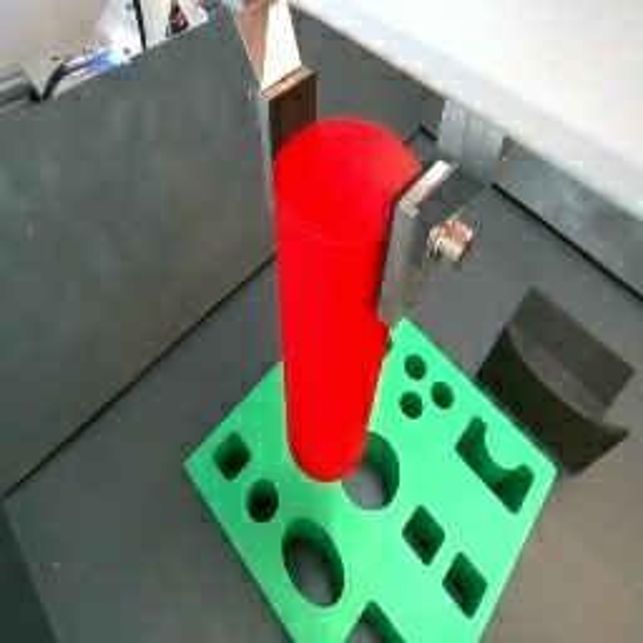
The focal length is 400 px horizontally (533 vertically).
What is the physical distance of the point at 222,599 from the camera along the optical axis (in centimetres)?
32.5

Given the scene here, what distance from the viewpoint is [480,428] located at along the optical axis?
35.9cm

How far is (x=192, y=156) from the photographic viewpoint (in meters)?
0.423

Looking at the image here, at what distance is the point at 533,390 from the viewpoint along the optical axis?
378 mm

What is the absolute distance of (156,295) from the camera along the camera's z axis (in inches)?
16.28

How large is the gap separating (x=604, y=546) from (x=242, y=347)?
1.235 feet

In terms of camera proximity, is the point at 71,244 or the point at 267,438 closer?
the point at 267,438

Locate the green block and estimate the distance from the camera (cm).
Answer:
(262, 415), 34.6 cm

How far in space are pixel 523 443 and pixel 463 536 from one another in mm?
90

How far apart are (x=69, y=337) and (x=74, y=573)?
0.512 ft

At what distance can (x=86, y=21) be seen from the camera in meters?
0.709

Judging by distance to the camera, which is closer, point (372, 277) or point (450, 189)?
point (450, 189)

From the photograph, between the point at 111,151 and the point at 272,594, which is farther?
the point at 111,151

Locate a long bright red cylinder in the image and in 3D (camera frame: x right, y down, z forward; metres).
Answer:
(327, 302), at (0.005, -0.006, 0.140)

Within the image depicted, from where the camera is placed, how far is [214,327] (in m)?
0.445

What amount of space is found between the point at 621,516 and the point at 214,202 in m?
0.475

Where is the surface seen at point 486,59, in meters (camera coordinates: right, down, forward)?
(0.030, -0.035, 0.068)

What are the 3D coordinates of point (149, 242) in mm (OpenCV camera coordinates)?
(-170, -64, 405)

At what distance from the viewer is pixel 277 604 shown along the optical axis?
0.923 ft
